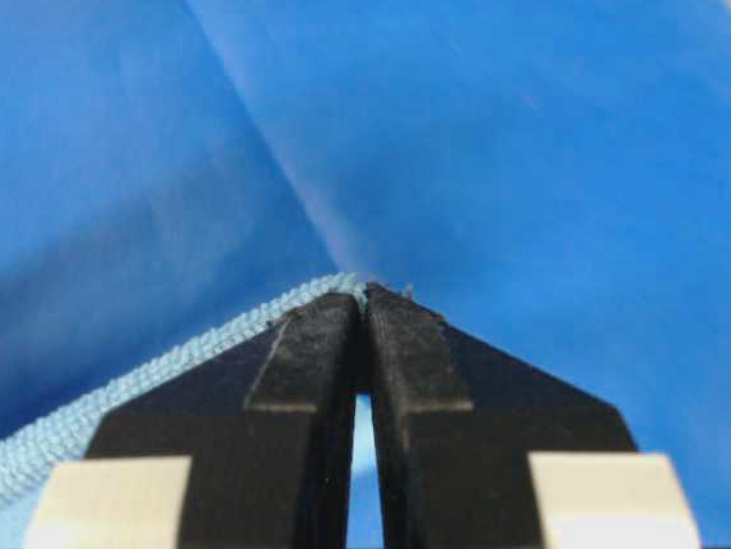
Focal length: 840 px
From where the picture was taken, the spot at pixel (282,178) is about 29 cm away.
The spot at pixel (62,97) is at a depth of 30 cm.
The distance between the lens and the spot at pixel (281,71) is 30 cm.
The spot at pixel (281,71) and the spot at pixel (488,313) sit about 11 cm from each other.
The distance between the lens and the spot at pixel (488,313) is 29 cm.
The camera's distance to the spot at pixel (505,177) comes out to 30 cm.
